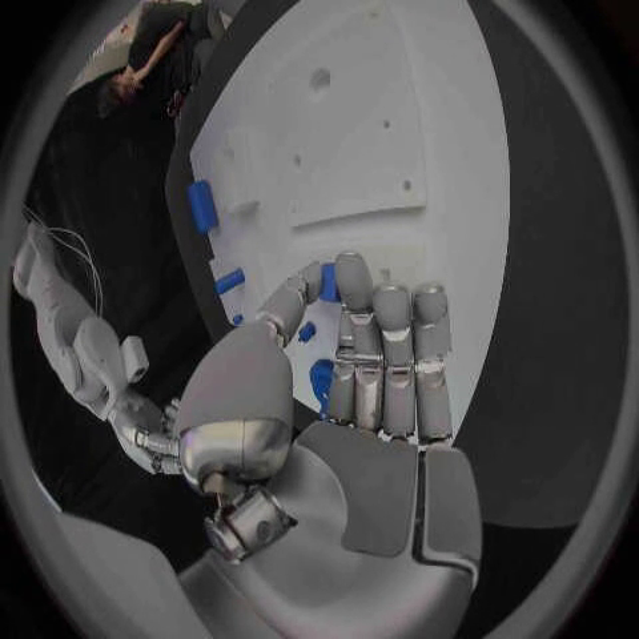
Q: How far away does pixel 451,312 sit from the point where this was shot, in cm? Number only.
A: 11
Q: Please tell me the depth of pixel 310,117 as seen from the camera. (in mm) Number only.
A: 97
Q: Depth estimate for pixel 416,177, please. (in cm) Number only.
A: 8
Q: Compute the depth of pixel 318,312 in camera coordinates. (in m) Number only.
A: 0.18
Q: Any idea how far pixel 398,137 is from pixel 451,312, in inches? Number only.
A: 4
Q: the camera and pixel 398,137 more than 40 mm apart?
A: Yes
